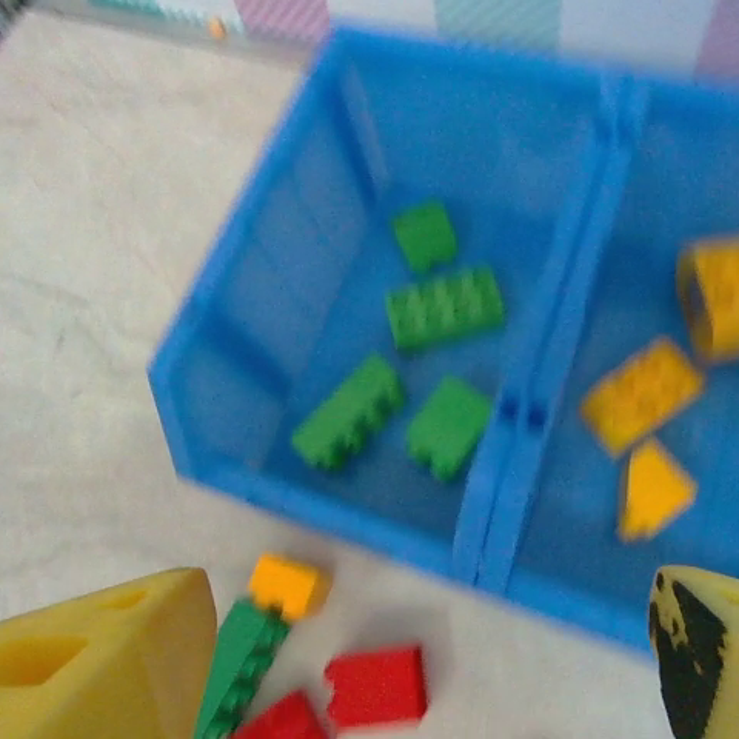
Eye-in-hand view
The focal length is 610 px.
Input: If a printed copy of the photo were rotated by 180 degrees once, where would the yellow lego located at [727, 296] be, right or left?
Output: left
Input: Should a stitched panorama frame go on the right or left edge to reveal more space on the side of the gripper opposite the yellow lego located at [727, 296]?
Output: left
